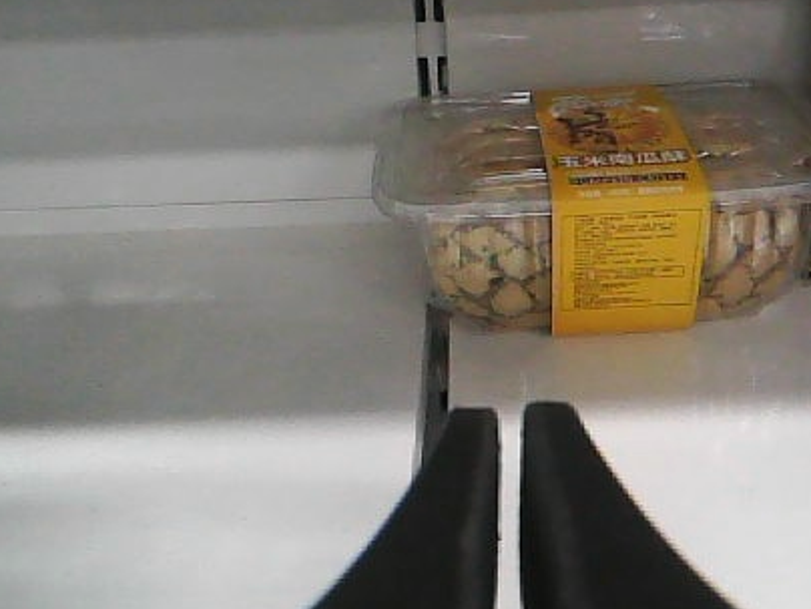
(1) How far do I need to slide sideways to line up with the yellow label?
Solution: Right by 62 mm
(2) What is the projected distance from the fingertips to the yellow label along the approach direction?
Solution: Roughly 343 mm
